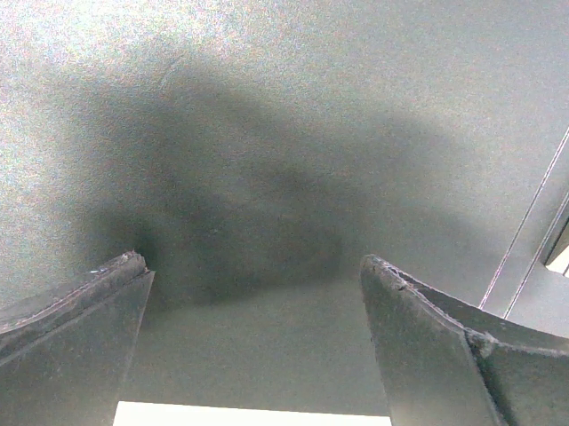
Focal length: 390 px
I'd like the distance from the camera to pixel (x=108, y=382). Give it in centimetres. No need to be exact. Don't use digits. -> eleven centimetres
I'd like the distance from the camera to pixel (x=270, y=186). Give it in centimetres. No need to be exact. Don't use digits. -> fifteen centimetres
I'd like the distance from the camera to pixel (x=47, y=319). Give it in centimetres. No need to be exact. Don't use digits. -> eight centimetres
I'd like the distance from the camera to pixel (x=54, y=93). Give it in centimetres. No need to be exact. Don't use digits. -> twelve centimetres
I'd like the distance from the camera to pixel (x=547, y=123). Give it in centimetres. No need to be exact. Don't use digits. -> eighteen centimetres
